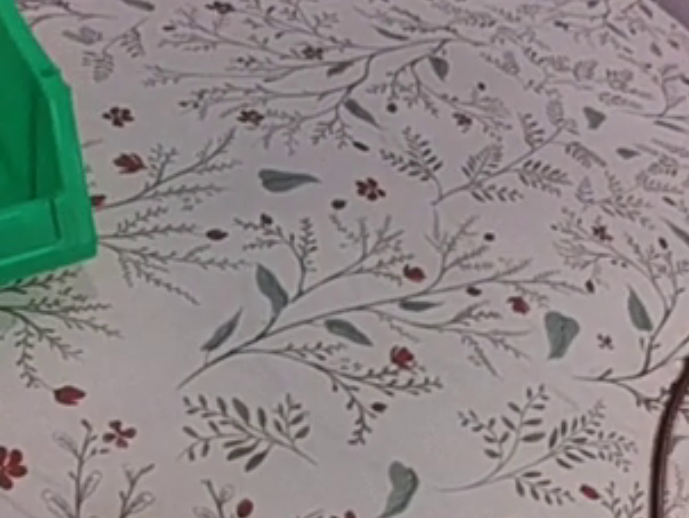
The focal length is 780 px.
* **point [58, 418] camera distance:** 28.0 centimeters.
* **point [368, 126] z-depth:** 45.6 centimeters.
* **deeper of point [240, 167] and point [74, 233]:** Point [240, 167].
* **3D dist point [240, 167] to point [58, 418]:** 17.2 centimeters.
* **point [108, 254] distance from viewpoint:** 34.2 centimeters.
